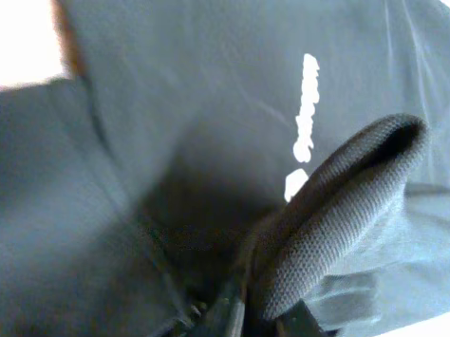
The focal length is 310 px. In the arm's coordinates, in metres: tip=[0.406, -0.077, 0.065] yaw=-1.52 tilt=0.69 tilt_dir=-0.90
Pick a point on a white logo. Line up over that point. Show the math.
White logo: pixel (304, 134)
Spot straight below the gripper: (169, 224)
Gap right in the picture ≈ 0.094 m
Gap up in the picture ≈ 0.050 m
Picture right, in the arm's axes = (cos(yaw), sin(yaw)) = (cos(-1.52), sin(-1.52)) = (0.051, -0.999)
Picture up, in the arm's axes = (-sin(yaw), cos(yaw)) = (0.999, 0.051)
Move = gap right × picture right + gap up × picture up = 0.094 × (0.051, -0.999) + 0.050 × (0.999, 0.051) = (0.055, -0.091) m
Target = tip + move = (0.406, -0.077) + (0.055, -0.091) = (0.461, -0.168) m
Distance to move = √(0.055² + (-0.091)²) = 0.106 m
Lined up already (within 0.02 m)? 0.106 ≥ 0.02, so no
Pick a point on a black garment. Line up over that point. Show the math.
Black garment: pixel (117, 155)
Spot straight below the gripper: (169, 224)
Gap right in the picture ≈ -0.025 m
Gap up in the picture ≈ 0.037 m
Picture right, in the arm's axes = (cos(yaw), sin(yaw)) = (cos(-1.52), sin(-1.52)) = (0.051, -0.999)
Picture up, in the arm's axes = (-sin(yaw), cos(yaw)) = (0.999, 0.051)
Move = gap right × picture right + gap up × picture up = -0.025 × (0.051, -0.999) + 0.037 × (0.999, 0.051) = (0.036, 0.027) m
Target = tip + move = (0.406, -0.077) + (0.036, 0.027) = (0.442, -0.050) m
Distance to move = √(0.036² + 0.027²) = 0.045 m
Lined up already (within 0.02 m)? 0.045 ≥ 0.02, so no
